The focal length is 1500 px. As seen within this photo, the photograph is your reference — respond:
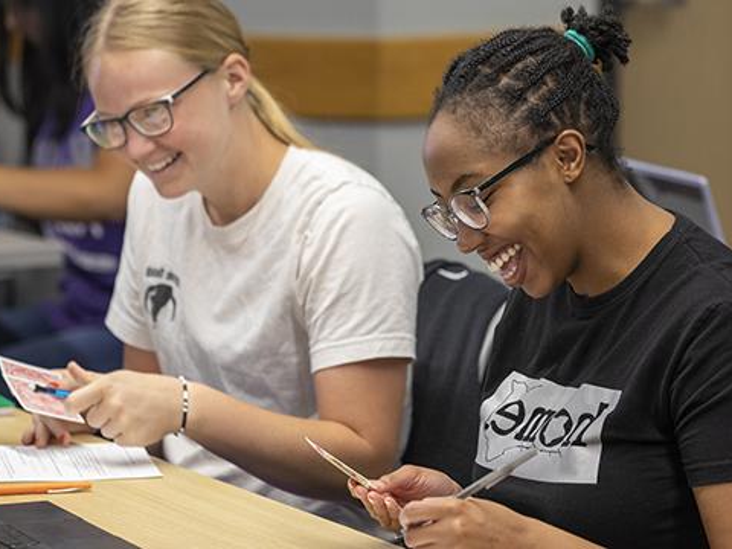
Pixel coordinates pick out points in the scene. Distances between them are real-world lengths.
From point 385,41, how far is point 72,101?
1.35m

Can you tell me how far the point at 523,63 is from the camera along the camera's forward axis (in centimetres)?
170

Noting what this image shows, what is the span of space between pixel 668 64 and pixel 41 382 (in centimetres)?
292

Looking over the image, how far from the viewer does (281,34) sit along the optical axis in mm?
4959

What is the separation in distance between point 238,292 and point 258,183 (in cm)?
17

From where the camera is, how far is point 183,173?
89.5 inches

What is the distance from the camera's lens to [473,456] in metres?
2.13

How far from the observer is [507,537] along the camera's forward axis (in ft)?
4.98

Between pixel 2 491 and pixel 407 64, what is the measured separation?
3137 millimetres

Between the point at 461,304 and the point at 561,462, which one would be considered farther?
the point at 461,304

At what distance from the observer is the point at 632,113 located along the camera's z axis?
4.62 meters

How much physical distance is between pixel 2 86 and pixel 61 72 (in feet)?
2.01

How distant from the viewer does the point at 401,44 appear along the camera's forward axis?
4.77m

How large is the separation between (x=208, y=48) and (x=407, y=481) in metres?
0.86

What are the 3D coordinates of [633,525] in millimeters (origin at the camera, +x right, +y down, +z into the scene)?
(287, 269, 1605)

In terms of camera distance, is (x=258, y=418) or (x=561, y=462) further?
(x=258, y=418)

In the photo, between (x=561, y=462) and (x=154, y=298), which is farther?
(x=154, y=298)

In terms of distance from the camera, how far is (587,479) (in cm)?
164

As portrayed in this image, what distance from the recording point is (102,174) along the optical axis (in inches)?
140

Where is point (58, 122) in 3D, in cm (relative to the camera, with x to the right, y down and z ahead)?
(-79, -39, 385)

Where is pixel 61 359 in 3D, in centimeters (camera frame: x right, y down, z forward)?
(-68, 19, 335)

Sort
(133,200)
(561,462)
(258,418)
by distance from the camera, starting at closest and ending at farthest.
(561,462), (258,418), (133,200)

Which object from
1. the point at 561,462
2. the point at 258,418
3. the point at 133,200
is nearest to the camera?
the point at 561,462
